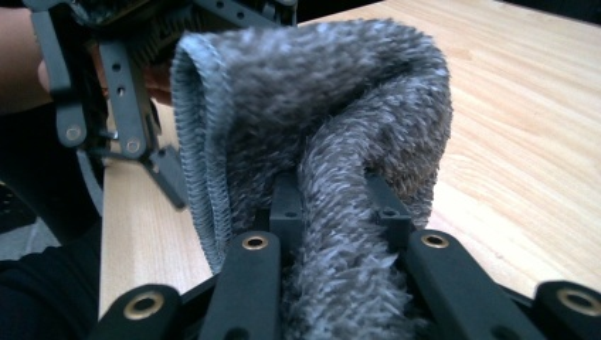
> Give the depth of point <533, 14> relative to the camera. I need it in cm.
Depth: 44.5 cm.
> How far back is point <577, 94> relative to point <258, 102>, as seen by the camera in cm?
About 22.3 cm further away.
> quick q: point <420, 17> farther from cam than the fluffy grey cloth at <333, 112>? Write 1 for yes and 0 for no.
1
> camera to point <377, 150> longer than camera to point <448, 166>? Write 1 for yes and 0 for no.
0
> please estimate depth for point <509, 99>
I need it in cm.
Its depth is about 30.3 cm.
> If you stretched a string from the fluffy grey cloth at <333, 112> straight to point <533, 14>, how long would it be in cm?
The distance is about 52.6 cm.
